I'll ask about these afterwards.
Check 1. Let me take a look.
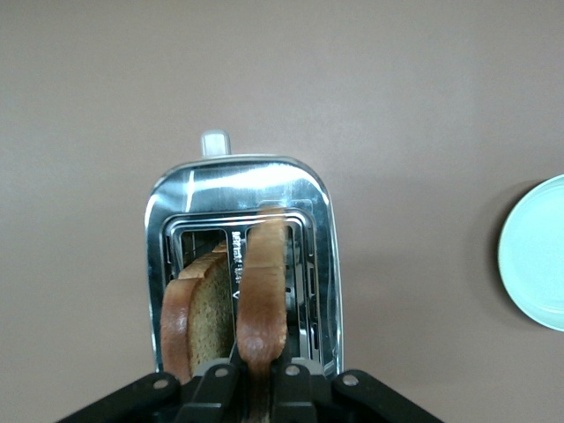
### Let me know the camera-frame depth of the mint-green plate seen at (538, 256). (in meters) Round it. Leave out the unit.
0.43

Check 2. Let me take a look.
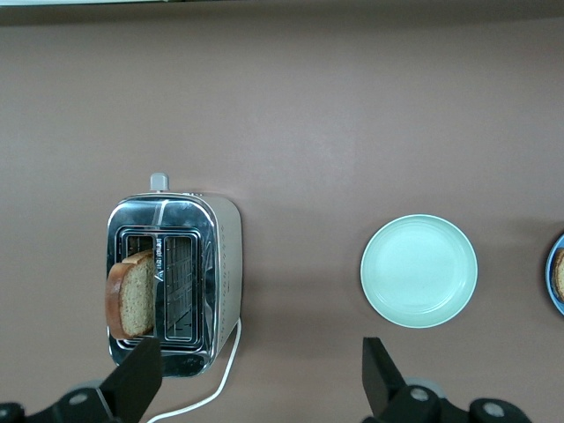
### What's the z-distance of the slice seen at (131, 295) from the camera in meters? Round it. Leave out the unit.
0.43

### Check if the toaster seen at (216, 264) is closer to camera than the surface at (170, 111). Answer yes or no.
Yes.

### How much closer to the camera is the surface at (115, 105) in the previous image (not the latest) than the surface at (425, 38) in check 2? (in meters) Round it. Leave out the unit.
0.15

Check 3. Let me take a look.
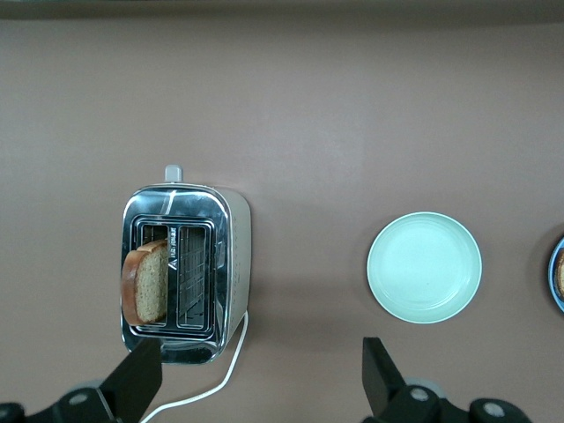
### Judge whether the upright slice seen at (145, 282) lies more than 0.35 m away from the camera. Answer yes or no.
Yes.

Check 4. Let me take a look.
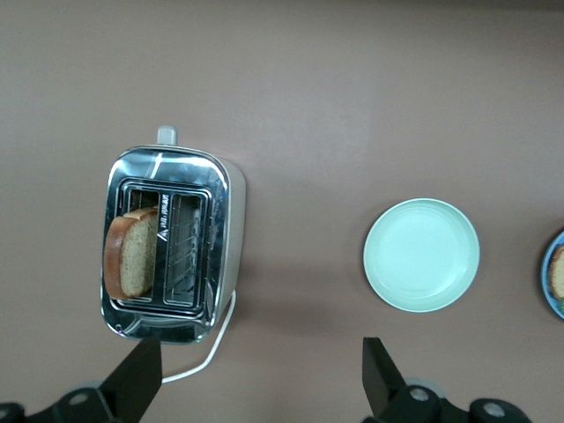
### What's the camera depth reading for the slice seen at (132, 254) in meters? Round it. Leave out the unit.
0.40

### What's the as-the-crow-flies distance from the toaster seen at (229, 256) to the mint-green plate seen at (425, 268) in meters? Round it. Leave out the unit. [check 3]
0.36

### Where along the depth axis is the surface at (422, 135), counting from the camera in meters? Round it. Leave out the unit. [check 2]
0.60

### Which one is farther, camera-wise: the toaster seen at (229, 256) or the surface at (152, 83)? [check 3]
surface at (152, 83)

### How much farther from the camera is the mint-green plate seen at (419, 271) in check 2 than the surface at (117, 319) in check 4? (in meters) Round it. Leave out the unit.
0.17

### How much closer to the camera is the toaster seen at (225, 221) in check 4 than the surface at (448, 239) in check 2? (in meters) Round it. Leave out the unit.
0.17

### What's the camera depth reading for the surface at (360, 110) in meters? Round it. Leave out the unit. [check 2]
0.60

